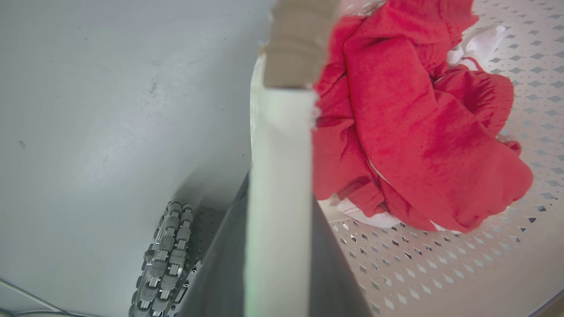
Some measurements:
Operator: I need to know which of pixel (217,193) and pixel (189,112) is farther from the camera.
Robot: pixel (217,193)
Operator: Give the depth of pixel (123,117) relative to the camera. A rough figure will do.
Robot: 380 mm
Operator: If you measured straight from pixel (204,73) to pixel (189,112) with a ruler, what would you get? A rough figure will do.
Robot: 80 mm
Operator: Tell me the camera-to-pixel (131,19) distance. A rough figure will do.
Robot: 326 mm
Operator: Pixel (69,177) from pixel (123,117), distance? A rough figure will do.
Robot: 147 mm
